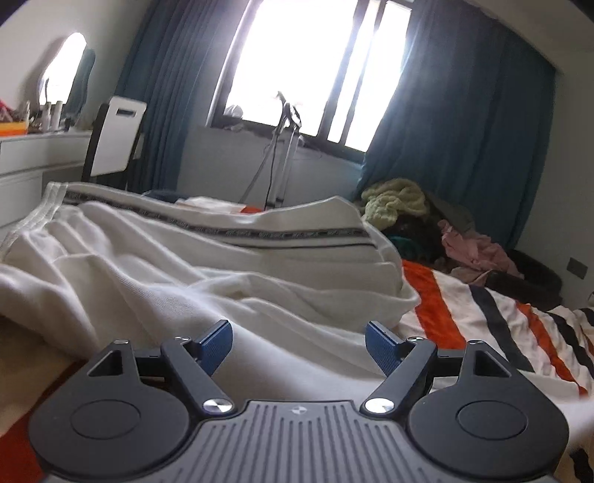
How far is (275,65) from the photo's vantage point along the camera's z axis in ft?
5.019

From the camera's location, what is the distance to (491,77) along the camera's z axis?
4.069 ft

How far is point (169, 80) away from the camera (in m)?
1.370

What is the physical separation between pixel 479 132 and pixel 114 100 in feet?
6.706

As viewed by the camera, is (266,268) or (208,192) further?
(208,192)

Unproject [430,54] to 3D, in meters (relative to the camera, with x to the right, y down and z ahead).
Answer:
(0.838, -1.299, 1.239)

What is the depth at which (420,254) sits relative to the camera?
1.223 m

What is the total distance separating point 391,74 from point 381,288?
1.742 m

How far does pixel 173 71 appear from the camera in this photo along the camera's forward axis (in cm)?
135.0

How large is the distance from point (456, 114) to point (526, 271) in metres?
1.115

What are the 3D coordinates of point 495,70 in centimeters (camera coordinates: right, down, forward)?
(138.3, -132.4, 121.4)

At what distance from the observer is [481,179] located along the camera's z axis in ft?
4.917

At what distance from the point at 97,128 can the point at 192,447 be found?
49.94 inches

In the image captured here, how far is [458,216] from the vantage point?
1.355 meters

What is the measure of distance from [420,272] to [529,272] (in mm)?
1413

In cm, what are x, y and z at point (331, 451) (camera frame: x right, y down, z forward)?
(0.7, 4.0, 4.7)

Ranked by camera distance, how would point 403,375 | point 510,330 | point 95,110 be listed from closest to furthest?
1. point 403,375
2. point 510,330
3. point 95,110

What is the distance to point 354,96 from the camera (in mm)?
1556

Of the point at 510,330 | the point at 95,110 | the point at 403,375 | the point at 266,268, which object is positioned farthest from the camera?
the point at 95,110

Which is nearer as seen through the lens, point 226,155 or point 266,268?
point 266,268

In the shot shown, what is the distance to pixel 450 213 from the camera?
1367mm

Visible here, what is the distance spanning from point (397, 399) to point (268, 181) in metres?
1.643
